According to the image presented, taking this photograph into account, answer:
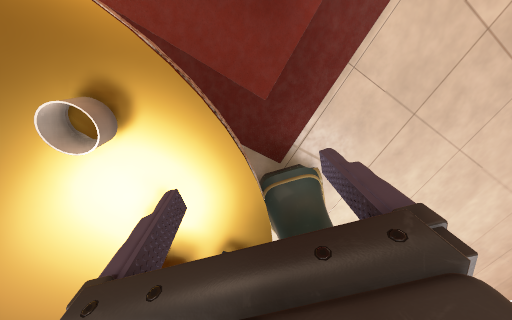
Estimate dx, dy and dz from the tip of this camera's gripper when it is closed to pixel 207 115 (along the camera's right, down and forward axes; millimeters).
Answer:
(-89, -102, 223)

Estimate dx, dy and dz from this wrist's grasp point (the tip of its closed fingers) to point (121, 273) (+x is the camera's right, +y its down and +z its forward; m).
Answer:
(-0.055, 0.034, -0.066)

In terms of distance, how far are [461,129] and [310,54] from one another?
1.24 metres

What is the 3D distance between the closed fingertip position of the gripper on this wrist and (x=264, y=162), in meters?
1.15

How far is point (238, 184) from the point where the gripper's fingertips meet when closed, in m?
0.30

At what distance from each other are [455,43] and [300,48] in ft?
2.98

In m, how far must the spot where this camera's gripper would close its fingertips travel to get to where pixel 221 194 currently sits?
0.32

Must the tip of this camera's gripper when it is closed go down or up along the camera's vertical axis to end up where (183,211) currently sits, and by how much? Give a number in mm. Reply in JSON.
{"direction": "down", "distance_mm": 23}

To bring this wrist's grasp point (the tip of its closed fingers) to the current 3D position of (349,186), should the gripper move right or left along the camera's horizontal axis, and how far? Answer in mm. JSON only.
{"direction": "right", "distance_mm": 54}

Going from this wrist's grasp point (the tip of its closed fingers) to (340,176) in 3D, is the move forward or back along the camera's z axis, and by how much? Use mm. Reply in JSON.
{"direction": "back", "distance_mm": 38}

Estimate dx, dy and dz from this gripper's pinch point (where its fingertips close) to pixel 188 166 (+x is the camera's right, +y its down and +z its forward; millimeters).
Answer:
(-139, -2, 264)

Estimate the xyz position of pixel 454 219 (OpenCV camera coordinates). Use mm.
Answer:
(1789, 536, 1757)

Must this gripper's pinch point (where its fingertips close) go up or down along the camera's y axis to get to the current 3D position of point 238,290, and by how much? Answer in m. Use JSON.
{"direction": "down", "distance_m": 0.018}

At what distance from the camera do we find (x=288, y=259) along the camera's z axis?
0.06 metres

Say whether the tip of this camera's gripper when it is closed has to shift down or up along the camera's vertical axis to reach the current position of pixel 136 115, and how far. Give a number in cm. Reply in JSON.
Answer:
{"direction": "up", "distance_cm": 9.8}

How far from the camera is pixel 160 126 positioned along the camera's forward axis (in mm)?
374

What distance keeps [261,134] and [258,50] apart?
449 mm

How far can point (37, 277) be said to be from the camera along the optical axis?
502mm

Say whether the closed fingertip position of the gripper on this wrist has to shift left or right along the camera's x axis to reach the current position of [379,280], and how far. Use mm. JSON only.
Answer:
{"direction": "right", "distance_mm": 33}

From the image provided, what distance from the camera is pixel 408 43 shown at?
42.44 inches
